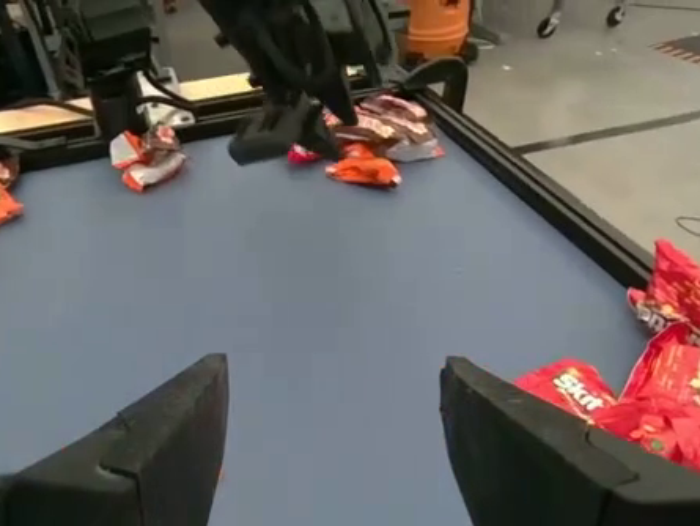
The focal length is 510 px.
the red wrapper seen at column 565, row 383 ahead of fingertips along the approach axis = 193 mm.
the red wrapper seen at column 565, row 383 left/right from fingers = Right: 170 mm.
fingers-to-red wrapper seen at column 565, row 383 vertical offset, tool frame = Down: 121 mm.
